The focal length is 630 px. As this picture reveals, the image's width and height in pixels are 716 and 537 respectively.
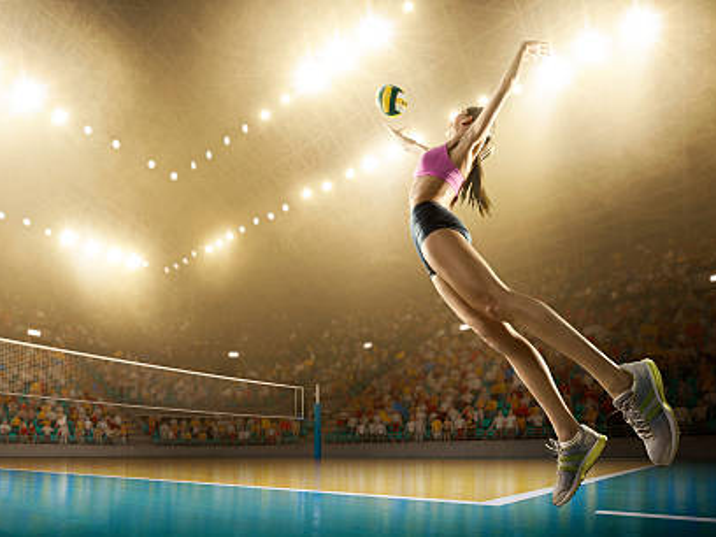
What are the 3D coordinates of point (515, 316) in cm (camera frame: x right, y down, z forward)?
(57, 18, 236)

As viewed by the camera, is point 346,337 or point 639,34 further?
point 346,337

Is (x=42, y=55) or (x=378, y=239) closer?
(x=42, y=55)

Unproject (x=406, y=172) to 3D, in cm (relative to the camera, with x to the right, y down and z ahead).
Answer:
(101, -204, 1349)

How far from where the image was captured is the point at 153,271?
17.4 metres

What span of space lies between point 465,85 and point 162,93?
5.58 m

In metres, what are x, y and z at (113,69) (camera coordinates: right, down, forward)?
(-4.39, -3.58, 10.95)

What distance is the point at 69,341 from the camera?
15.8 metres

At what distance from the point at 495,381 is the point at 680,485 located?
6.10 m

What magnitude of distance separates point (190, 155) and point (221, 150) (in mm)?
771

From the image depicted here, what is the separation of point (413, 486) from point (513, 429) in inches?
234

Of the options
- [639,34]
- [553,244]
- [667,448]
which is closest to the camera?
[667,448]

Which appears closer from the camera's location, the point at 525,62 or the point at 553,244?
the point at 525,62

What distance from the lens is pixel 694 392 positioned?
8811 mm

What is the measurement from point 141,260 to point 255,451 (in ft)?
23.8

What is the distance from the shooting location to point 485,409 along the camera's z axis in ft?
34.3

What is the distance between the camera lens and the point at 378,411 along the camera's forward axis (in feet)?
38.9

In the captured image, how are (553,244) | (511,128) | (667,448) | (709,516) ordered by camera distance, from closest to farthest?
1. (667,448)
2. (709,516)
3. (511,128)
4. (553,244)

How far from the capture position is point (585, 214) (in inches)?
568

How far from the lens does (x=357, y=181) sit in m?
14.1

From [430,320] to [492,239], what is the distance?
258cm

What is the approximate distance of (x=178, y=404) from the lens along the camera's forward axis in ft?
44.8

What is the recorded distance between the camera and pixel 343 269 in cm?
1600
